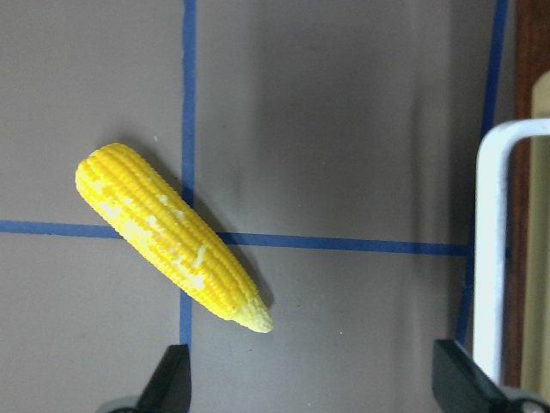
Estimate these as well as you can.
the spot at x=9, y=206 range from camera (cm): 32
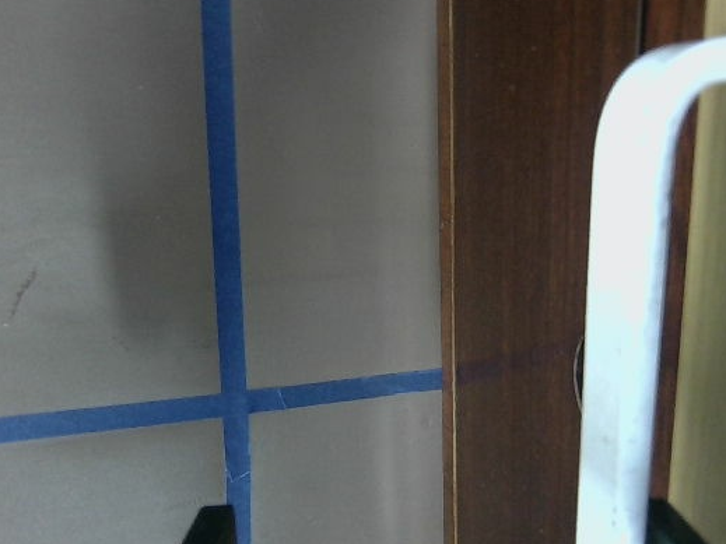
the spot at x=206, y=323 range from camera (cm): 25
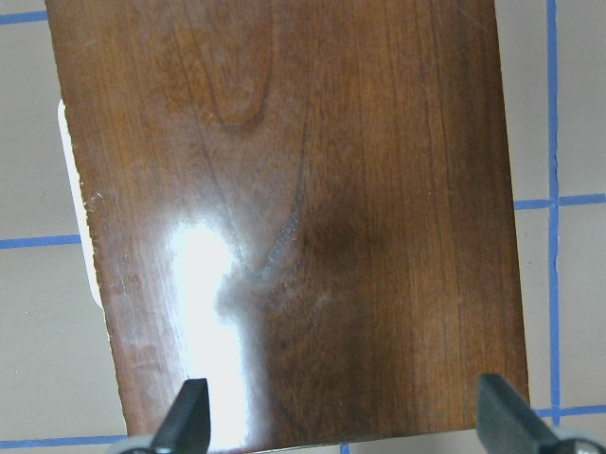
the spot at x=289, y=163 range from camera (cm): 26
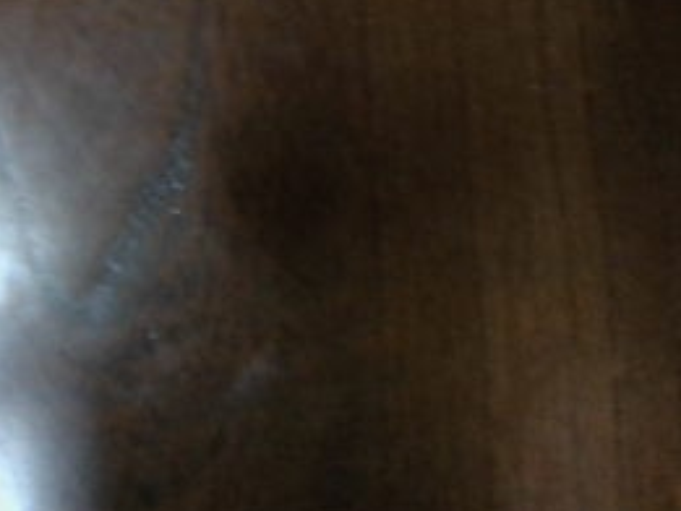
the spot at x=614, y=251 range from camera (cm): 28
